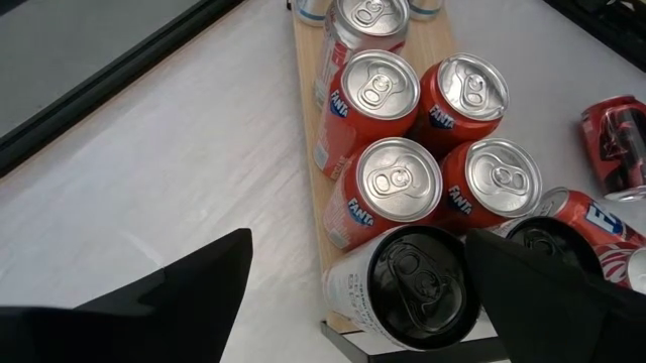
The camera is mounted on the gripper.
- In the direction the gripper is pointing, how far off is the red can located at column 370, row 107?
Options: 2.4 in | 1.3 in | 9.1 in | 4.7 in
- 4.7 in
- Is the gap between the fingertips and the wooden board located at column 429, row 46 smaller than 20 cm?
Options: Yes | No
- No
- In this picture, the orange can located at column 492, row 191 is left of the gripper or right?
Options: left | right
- right
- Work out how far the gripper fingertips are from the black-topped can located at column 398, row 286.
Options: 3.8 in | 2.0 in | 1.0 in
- 2.0 in
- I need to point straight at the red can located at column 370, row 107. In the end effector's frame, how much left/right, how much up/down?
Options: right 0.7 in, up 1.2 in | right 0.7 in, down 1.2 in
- right 0.7 in, up 1.2 in
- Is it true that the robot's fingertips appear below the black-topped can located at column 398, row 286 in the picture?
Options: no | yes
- no
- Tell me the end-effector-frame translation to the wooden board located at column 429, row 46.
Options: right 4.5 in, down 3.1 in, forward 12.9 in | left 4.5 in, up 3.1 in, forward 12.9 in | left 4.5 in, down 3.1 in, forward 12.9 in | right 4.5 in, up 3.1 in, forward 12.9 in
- right 4.5 in, up 3.1 in, forward 12.9 in
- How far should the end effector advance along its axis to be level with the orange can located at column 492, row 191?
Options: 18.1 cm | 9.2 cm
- 9.2 cm
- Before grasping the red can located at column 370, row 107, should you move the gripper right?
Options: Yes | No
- Yes
